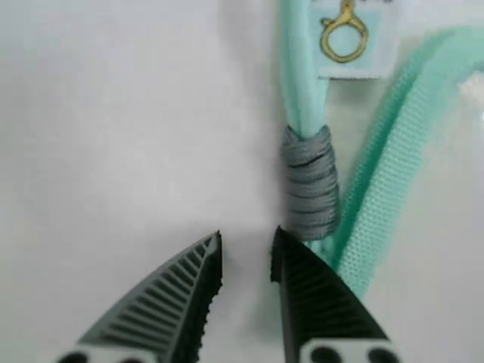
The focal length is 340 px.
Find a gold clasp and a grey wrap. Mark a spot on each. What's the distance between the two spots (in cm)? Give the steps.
Gold clasp: pixel (344, 34), depth ~ 11.5 cm
Grey wrap: pixel (308, 181), depth ~ 12.7 cm
Offset in the image plane ~ 5.0 cm
Depth offset = 12.7 - 11.5 = 1.2 cm
Straight-line distance = sqrt(offset in the image plane**2 + depth offset**2) = sqrt(5.0**2 + 1.2**2) = 5.1 cm
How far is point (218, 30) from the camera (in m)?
0.120
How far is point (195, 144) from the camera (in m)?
0.132
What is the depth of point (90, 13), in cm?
12.1
